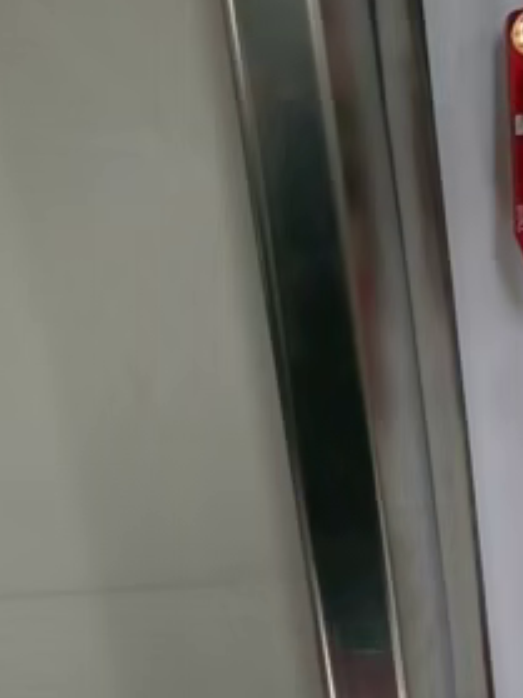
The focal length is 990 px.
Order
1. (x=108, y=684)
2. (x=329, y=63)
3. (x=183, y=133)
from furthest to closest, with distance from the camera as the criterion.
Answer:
(x=108, y=684) > (x=183, y=133) > (x=329, y=63)

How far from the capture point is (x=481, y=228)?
14.6 cm

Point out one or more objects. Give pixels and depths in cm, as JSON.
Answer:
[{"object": "shiny rectangular metal tray", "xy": [324, 371], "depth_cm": 12.6}]

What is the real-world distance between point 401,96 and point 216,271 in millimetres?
40

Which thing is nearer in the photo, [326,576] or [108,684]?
[326,576]

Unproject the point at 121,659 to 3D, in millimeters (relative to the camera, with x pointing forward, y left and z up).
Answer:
(179, 26, -57)

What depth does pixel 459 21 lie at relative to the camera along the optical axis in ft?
0.459

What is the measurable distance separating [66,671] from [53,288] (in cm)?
7.2

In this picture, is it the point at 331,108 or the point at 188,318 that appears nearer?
the point at 331,108

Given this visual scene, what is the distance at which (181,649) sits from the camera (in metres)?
0.176

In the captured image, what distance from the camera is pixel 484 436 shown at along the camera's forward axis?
153 mm

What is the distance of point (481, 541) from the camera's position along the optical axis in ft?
0.517

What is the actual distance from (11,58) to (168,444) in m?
0.066

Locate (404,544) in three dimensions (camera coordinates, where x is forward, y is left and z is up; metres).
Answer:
(0.134, -0.020, -0.027)

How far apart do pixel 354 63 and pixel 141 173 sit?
4.6cm

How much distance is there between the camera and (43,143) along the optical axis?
0.524 ft

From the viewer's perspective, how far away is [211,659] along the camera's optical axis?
0.574 ft

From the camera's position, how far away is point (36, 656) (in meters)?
0.182
